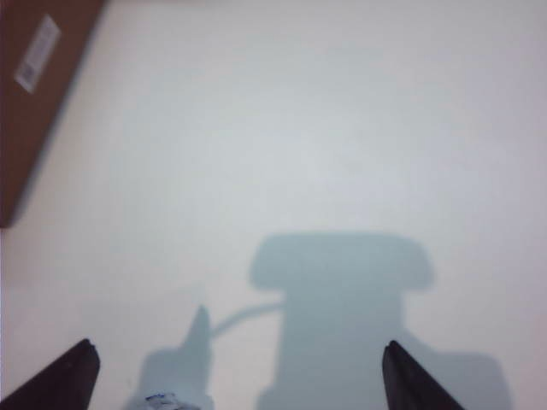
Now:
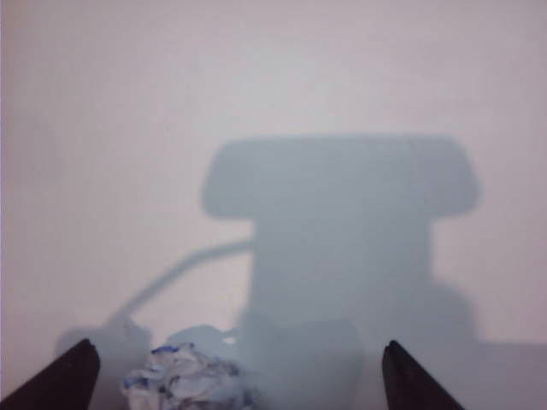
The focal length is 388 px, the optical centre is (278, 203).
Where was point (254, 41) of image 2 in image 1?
[235, 193]
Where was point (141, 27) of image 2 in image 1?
[164, 180]
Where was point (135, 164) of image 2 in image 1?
[151, 269]
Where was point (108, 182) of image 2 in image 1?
[131, 280]
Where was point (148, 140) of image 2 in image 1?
[161, 253]
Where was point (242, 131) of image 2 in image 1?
[223, 251]
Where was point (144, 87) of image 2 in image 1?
[162, 219]
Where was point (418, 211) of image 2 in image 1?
[332, 309]
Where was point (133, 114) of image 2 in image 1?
[153, 235]
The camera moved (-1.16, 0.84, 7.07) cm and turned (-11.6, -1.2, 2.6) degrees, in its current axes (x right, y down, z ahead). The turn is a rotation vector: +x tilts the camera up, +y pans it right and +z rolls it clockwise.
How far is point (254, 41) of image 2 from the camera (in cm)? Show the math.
Same point in image 1: (235, 193)
Lens distortion: small
Without the rotation = (235, 193) rotated by (11.6, 1.2, -2.6) degrees = (240, 115)
Shift in y = 115 - 41 = 74 px
Pixels from centre = 115 - 203 = -88 px
Depth = (focal length * move down - pixels from centre * move ahead) / shift = (388 * 0.84 - (-88) * 7.07) / 74 = (325.92 - (-622.16)) / 74 = 948.08 / 74 = 12.8 cm
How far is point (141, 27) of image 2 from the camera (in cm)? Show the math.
Same point in image 1: (164, 180)
Lens distortion: small
Without the rotation = (164, 180) rotated by (11.6, 1.2, -2.6) degrees = (167, 105)
Shift in y = 105 - 27 = 78 px
Pixels from centre = 105 - 203 = -98 px
Depth = (focal length * move down - pixels from centre * move ahead) / shift = (388 * 0.84 - (-98) * 7.07) / 78 = (325.92 - (-692.86)) / 78 = 1018.78 / 78 = 13.1 cm
